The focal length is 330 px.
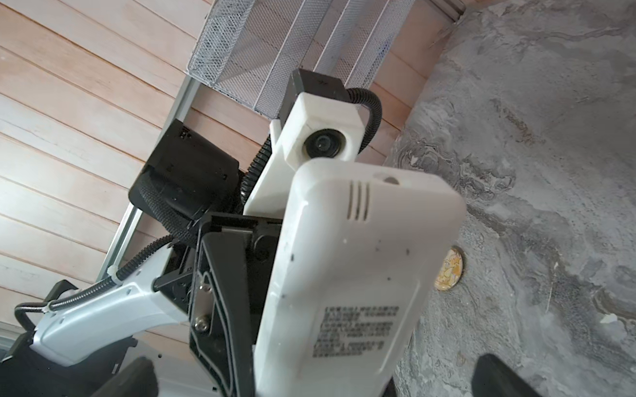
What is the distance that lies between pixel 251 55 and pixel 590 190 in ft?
1.881

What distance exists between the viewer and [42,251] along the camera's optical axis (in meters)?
0.663

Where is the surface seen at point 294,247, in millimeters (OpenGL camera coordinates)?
(-7, -13, -93)

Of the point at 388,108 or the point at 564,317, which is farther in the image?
the point at 388,108

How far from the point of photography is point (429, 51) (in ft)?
2.477

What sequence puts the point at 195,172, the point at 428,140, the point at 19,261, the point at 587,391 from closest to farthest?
1. the point at 195,172
2. the point at 587,391
3. the point at 428,140
4. the point at 19,261

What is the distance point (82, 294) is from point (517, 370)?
17.92 inches

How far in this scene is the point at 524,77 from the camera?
474 mm

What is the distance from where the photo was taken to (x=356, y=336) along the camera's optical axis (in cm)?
11.5

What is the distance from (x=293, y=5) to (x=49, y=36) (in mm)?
452

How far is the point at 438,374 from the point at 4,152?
0.818 meters

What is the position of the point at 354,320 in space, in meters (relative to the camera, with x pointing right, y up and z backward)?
(0.012, -0.038, -0.111)

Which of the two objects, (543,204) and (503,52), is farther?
(503,52)

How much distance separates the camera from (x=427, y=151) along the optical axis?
0.608 metres

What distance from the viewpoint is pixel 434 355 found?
42.5cm

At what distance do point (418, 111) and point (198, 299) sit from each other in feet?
2.108

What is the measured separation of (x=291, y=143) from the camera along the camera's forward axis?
0.492ft

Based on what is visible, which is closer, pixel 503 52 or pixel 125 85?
pixel 503 52

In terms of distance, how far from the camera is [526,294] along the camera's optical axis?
1.166 feet

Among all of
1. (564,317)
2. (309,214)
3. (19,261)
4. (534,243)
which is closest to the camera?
(309,214)

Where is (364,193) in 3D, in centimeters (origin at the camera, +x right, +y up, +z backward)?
(1.2, 0.1, -8.8)

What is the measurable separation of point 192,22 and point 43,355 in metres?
0.559

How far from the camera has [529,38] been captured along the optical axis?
49.3cm
